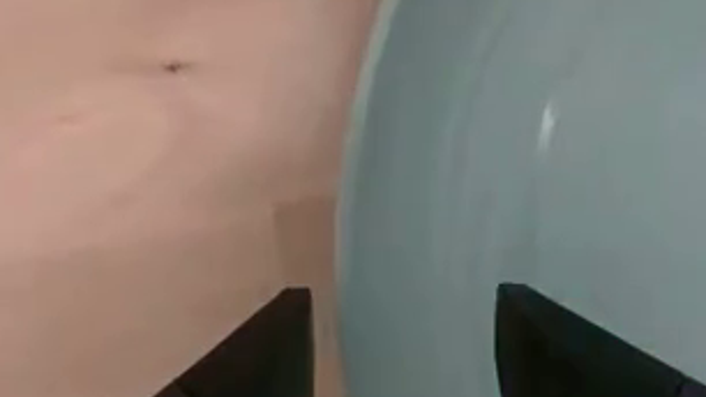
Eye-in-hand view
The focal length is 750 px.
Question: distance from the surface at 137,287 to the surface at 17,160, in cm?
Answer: 3.4 centimeters

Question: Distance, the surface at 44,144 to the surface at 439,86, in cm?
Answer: 7.9 centimeters

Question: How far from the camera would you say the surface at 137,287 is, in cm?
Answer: 14.7 centimeters

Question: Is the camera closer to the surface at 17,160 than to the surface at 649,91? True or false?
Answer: True

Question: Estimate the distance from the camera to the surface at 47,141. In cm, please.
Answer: 14.5 centimeters

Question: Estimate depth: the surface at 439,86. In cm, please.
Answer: 14.9 centimeters

